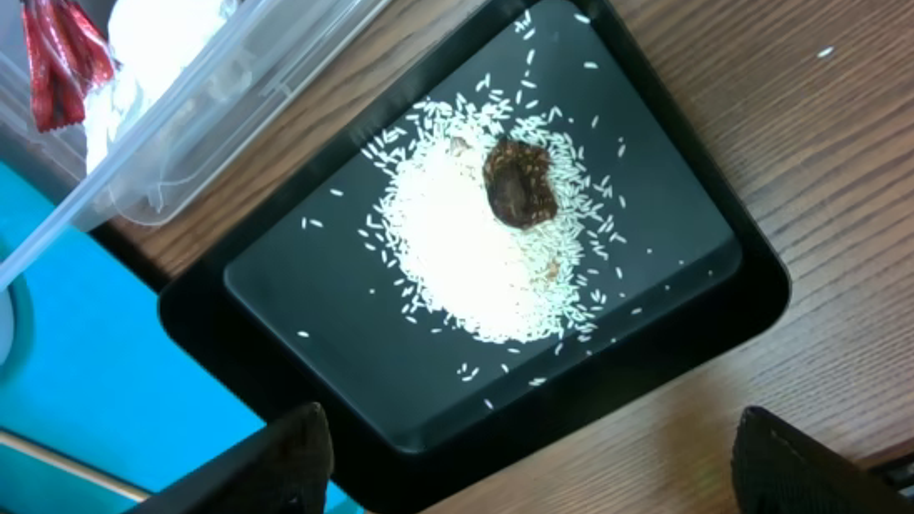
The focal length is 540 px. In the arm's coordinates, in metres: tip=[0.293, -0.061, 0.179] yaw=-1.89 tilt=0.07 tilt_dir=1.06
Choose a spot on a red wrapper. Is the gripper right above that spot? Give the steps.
Red wrapper: pixel (72, 65)
Where the gripper would land: (556, 156)
Offset right in the picture ≈ -0.213 m
Offset up in the picture ≈ 0.042 m
Picture right, in the arm's axes = (cos(yaw), sin(yaw)) = (cos(-1.89), sin(-1.89)) = (-0.314, -0.949)
Picture up, in the arm's axes = (-sin(yaw), cos(yaw)) = (0.949, -0.314)
Move = offset right × picture right + offset up × picture up = -0.213 × (-0.314, -0.949) + 0.042 × (0.949, -0.314) = (0.107, 0.189) m
New position = tip + move = (0.293, -0.061) + (0.107, 0.189) = (0.400, 0.128) m
Distance to move = √(0.107² + 0.189²) = 0.217 m
Lined up (within 0.02 m)? 0.217 ≥ 0.02, so no
